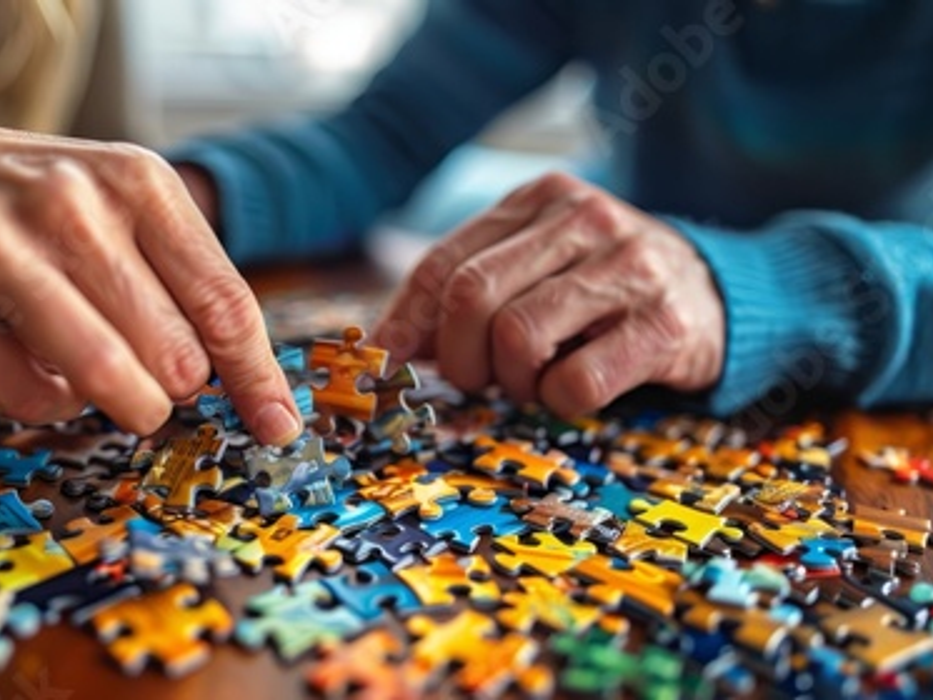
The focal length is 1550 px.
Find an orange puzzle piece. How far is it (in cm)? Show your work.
Position in the image: (163, 628)
Opposite edges: (98, 633), (233, 623)
Size in the image = √((233 − 98)² + (633 − 623)²) = 135 px
Physical size ≈ 2.3 cm
Distance from the camera = focal length × physical size / size in the image = 1550 × 2.3 / 135 = 26.4 cm
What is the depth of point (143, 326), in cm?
30.1
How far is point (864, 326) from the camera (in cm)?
38.4
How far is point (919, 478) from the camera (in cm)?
34.9
